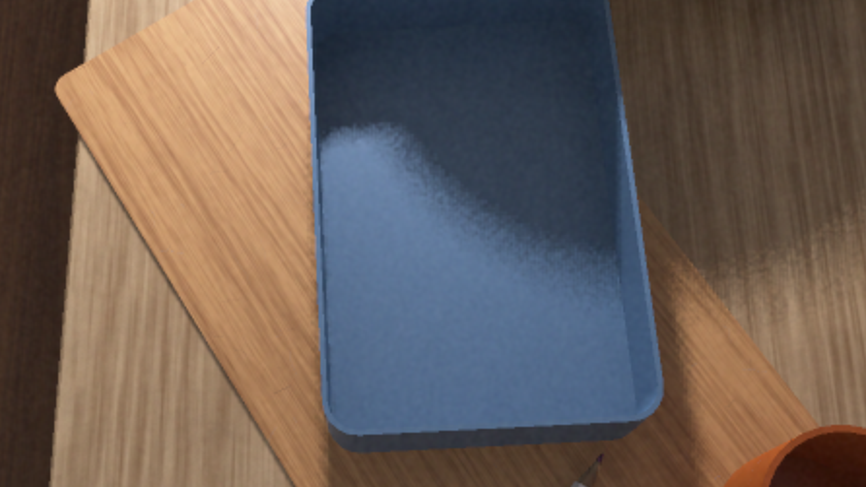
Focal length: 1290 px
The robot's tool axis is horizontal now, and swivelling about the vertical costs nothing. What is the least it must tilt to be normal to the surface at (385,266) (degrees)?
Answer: roughly 90 deg
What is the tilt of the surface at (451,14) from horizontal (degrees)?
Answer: roughly 90 deg
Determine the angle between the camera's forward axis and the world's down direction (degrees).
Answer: roughly 17 deg
